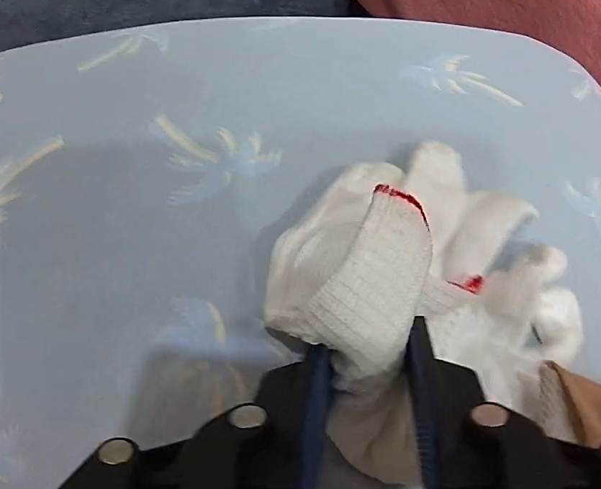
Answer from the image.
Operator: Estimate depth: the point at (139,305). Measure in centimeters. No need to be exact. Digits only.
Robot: 13
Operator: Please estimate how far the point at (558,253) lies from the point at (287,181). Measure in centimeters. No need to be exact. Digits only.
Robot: 10
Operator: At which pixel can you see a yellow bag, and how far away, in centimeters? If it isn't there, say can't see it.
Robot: can't see it
